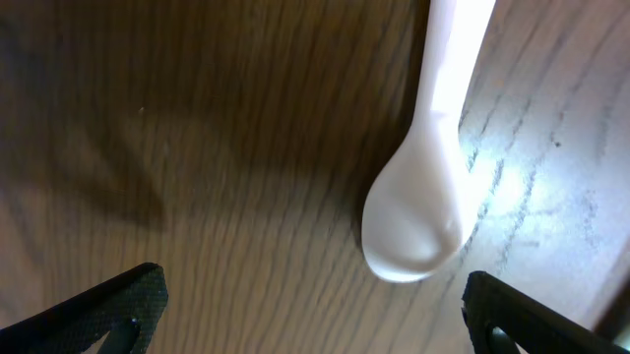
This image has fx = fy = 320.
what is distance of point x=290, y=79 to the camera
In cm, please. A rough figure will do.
Approximately 8 cm.

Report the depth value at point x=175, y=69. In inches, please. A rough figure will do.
Approximately 3 in.

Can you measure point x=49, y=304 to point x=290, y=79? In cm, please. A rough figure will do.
Approximately 13 cm.

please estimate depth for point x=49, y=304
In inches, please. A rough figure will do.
Approximately 5 in.

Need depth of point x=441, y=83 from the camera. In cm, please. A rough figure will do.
Approximately 8 cm.

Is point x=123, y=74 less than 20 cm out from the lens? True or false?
True.

